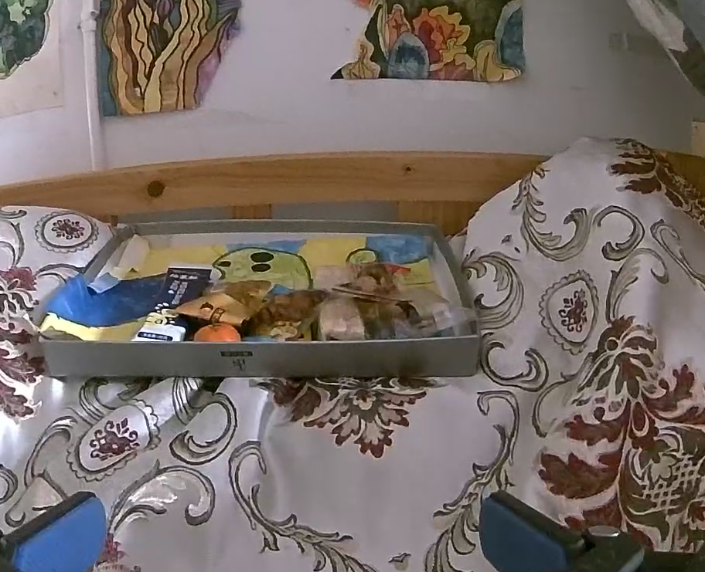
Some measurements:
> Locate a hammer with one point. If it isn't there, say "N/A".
N/A
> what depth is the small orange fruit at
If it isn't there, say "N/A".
44.0 cm
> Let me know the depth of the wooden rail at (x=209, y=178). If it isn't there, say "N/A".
64.0 cm
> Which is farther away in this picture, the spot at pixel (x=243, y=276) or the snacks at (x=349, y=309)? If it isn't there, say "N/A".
The spot at pixel (x=243, y=276)
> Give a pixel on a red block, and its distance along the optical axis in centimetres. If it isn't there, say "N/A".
N/A
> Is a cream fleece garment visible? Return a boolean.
False
